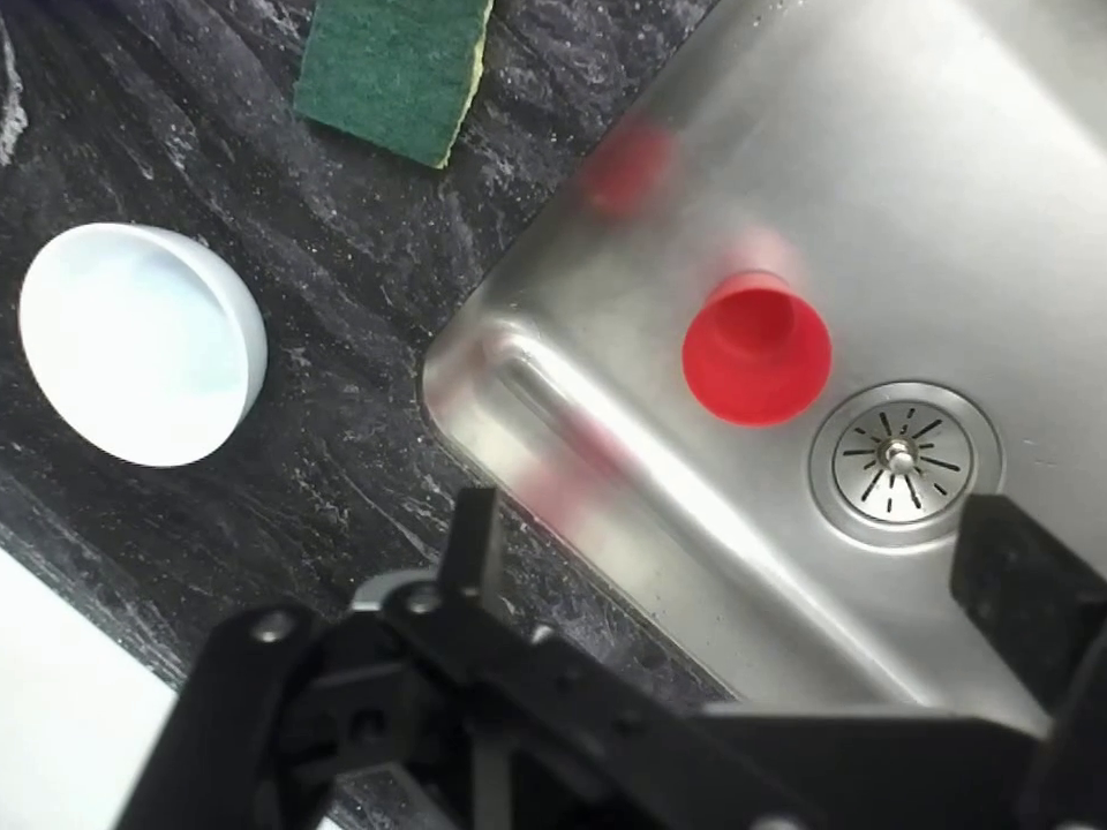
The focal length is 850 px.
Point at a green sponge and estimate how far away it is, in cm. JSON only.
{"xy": [394, 50], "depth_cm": 35.1}
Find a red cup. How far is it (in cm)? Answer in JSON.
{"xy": [758, 347], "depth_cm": 52.4}
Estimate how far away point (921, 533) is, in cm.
55.8
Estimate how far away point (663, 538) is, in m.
0.543
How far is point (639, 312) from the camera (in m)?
0.528
